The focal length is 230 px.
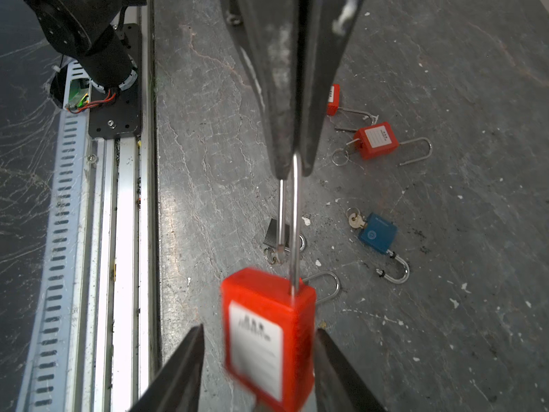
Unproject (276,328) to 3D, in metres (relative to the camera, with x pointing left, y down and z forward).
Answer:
(0.000, 0.043, 0.088)

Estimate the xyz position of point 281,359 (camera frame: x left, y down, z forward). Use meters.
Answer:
(-0.002, 0.054, 0.088)

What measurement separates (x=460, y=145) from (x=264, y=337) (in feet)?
1.34

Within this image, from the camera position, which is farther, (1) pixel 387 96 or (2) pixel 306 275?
(1) pixel 387 96

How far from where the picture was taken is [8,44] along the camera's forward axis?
0.35m

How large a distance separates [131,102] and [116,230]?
17.9 centimetres

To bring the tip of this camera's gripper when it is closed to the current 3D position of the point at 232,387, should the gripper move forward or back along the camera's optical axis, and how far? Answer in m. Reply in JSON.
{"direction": "forward", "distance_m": 0.156}

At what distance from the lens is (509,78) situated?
0.41 meters

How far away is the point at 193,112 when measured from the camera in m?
0.34

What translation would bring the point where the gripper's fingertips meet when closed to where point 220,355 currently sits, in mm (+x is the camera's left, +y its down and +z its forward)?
(53, 108, 164)

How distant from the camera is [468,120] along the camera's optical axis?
37.6cm

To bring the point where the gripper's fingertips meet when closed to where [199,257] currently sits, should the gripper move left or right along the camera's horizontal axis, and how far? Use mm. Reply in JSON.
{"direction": "left", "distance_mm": 87}

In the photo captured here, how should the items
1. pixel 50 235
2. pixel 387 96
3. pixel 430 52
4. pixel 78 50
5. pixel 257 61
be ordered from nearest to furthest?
pixel 257 61, pixel 78 50, pixel 50 235, pixel 387 96, pixel 430 52

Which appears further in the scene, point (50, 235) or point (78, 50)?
point (50, 235)

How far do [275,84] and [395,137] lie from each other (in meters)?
0.34

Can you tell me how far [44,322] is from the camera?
24.7 cm

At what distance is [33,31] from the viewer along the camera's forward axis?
360mm

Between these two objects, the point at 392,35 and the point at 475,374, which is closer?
the point at 475,374

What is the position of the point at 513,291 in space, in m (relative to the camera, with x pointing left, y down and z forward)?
(-0.292, 0.098, 0.308)

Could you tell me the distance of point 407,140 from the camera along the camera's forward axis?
358 mm

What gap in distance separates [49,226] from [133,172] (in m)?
0.12

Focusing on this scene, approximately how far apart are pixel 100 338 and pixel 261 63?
1.049ft

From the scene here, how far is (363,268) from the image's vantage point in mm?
299

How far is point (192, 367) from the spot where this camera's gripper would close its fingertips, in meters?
0.03

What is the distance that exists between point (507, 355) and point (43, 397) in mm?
516

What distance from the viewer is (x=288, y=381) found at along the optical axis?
0.09 metres

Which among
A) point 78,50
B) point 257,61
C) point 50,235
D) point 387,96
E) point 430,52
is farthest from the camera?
point 430,52
